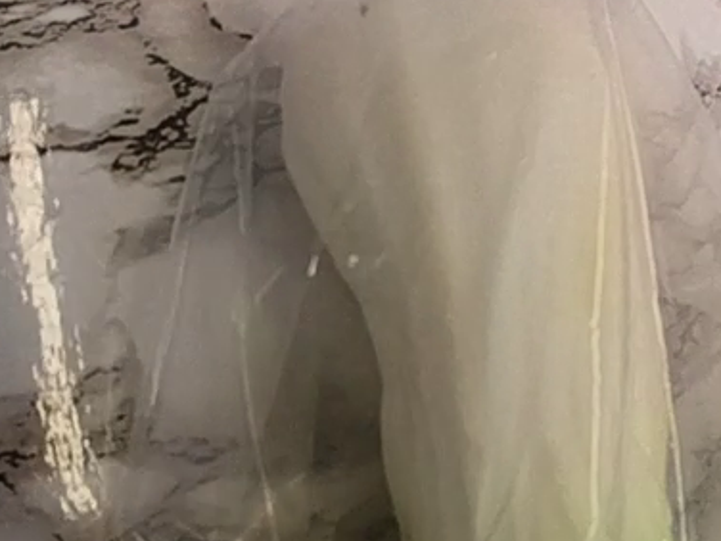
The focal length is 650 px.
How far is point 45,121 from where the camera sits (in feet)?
0.311

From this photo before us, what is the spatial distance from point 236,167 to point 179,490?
56 mm

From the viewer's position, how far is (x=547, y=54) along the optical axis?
13.9 cm

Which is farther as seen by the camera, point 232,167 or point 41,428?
point 232,167

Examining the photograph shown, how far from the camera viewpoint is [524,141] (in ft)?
0.425

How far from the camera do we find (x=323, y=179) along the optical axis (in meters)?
0.114

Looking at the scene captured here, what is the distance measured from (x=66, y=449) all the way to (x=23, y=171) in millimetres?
44

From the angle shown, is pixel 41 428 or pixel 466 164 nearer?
pixel 41 428

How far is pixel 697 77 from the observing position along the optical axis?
8.23 inches

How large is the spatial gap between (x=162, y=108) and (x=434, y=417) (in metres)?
0.071

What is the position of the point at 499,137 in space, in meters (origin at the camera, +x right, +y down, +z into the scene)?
(0.028, -0.027, 0.126)

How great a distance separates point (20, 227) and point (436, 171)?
72mm

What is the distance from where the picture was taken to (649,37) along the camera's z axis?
190mm

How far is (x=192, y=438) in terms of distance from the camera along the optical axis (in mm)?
102

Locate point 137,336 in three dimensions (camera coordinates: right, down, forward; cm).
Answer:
(-3.6, 1.0, 10.0)

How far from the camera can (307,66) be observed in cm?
11.8

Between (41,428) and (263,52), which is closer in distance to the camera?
(41,428)

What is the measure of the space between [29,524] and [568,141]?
12.9 centimetres

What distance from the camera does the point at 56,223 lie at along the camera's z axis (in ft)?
0.310

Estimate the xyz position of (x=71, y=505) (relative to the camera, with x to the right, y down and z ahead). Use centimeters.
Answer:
(-4.6, 3.6, 9.0)
